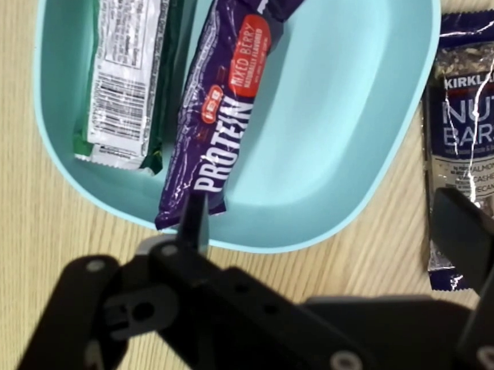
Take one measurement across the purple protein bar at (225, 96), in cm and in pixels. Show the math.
Actual span: about 3.4 cm
Edges: (186, 81), (252, 107)
Span in the image = sqrt((252 - 186)^2 + (107 - 81)^2) = 71 px
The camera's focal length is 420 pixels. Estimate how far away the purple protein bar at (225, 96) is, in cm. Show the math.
Distance from the camera = focal length * actual span / span in the image = 420 * 3.4 / 71 = 20.1 cm
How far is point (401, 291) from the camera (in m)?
0.278
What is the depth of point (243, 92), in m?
0.193
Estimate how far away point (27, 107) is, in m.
0.248
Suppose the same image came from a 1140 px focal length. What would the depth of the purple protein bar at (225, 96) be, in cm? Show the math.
Distance from the camera = focal length * actual span / span in the image = 1140 * 3.4 / 71 = 54.6 cm
